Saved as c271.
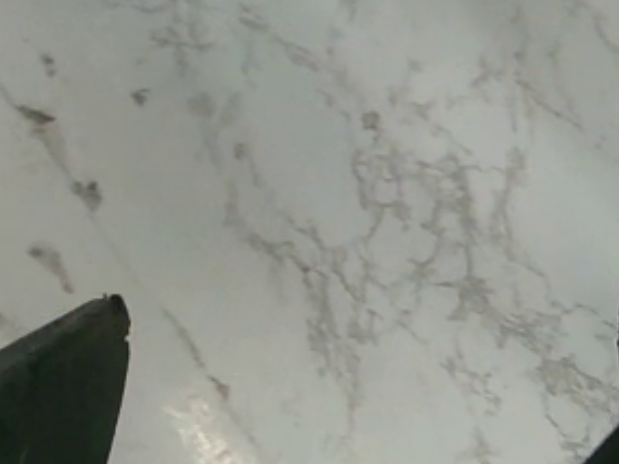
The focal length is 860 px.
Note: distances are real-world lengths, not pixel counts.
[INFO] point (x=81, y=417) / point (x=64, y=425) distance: 7 millimetres
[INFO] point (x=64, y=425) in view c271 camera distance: 123 millimetres
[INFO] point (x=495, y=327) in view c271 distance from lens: 476 millimetres
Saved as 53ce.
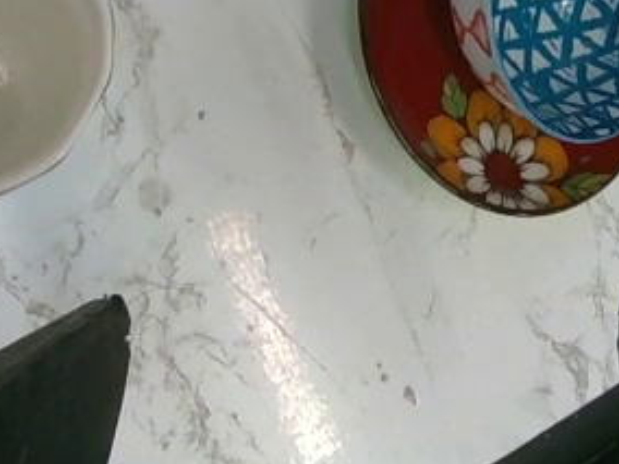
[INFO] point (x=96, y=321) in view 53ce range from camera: 138 millimetres
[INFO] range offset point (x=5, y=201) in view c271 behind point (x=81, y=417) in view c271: 272 millimetres
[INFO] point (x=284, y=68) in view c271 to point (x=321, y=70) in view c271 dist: 22 millimetres
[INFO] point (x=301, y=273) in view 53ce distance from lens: 355 millimetres
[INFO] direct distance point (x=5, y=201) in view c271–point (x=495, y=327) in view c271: 263 millimetres
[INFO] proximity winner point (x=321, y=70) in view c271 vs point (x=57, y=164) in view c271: point (x=57, y=164) in view c271
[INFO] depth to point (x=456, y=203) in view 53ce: 380 millimetres
